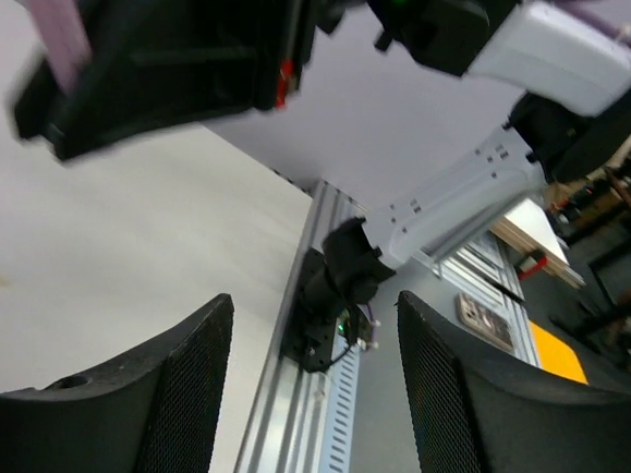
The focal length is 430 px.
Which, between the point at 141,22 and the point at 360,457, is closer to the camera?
the point at 141,22

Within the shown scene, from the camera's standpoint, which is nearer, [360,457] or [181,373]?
[181,373]

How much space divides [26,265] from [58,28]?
37.4cm

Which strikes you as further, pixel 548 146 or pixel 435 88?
pixel 435 88

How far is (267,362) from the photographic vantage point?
50.2 centimetres

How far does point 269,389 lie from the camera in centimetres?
48.1

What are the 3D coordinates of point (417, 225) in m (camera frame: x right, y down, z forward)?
(0.113, -0.013, 0.473)

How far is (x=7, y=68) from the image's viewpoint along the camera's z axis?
21.69 inches

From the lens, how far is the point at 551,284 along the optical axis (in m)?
3.666

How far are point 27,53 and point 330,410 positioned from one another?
2.050ft

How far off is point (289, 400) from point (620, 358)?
4.139 metres

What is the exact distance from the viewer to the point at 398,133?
0.754 m

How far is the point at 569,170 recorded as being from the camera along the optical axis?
0.417 metres

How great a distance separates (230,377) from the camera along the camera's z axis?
463 mm

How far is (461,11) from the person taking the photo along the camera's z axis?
232mm

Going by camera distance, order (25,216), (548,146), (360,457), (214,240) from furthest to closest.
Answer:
(214,240)
(360,457)
(25,216)
(548,146)

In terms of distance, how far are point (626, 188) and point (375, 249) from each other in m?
3.952

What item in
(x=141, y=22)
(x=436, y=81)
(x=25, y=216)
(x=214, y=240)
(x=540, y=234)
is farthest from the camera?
(x=540, y=234)

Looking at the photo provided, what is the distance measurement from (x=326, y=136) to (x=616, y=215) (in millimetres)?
4041

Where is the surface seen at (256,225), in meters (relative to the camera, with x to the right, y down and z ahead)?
(-0.088, -0.017, 0.642)

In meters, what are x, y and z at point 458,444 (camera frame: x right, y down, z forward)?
(0.027, 0.040, 0.080)

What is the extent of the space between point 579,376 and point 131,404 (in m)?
2.248

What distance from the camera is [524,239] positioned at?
1.098m
